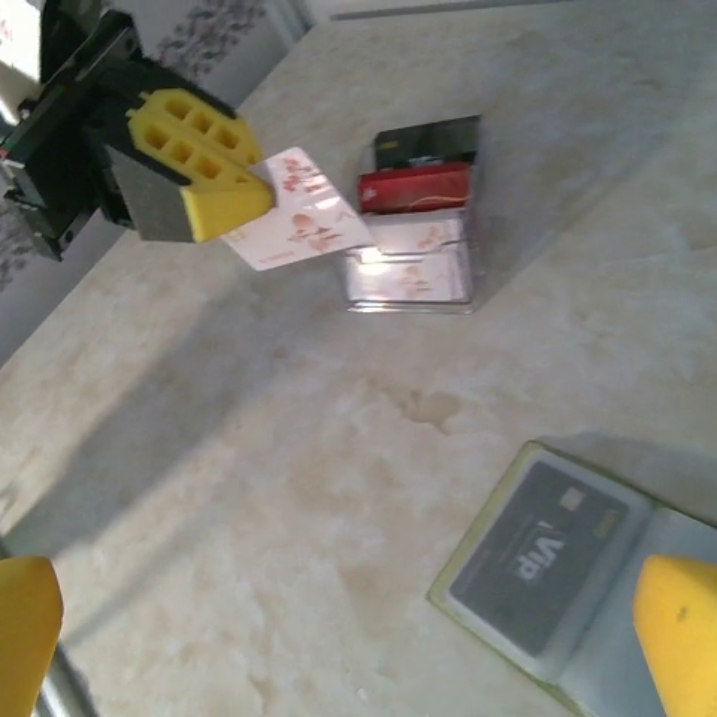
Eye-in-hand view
Question: Which direction, right or left, is a sideways-moving arm going if it passes over the pink card at (309, 223) before the dark grey VIP card at (526, 574)?
a. left
b. right
Answer: b.

Question: If this photo were flipped upside down, would the dark grey VIP card at (526, 574) appear above the pink card at (309, 223)?
a. yes
b. no
Answer: a.

Question: Which direction word would guide someone correctly about where the pink card at (309, 223) is relative to the dark grey VIP card at (526, 574), left or right?
a. left
b. right
Answer: a.

